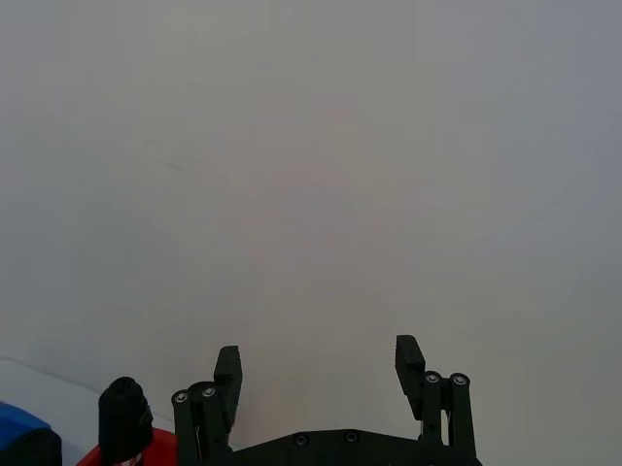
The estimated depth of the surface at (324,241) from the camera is 41.7 centimetres.
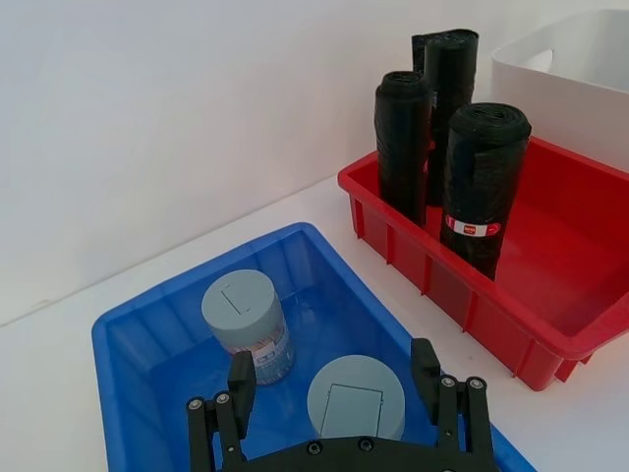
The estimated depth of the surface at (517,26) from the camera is 51.2 centimetres.
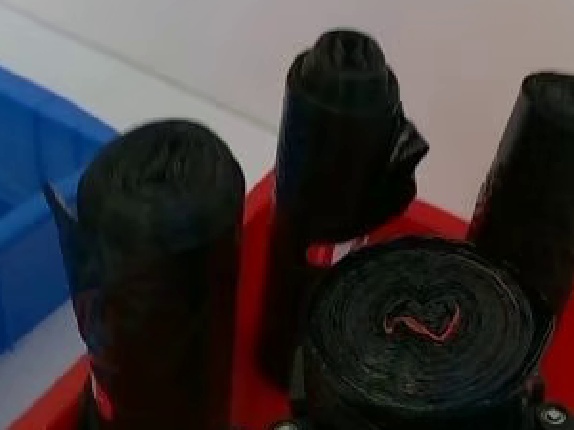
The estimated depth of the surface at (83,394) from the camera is 24.3 centimetres.
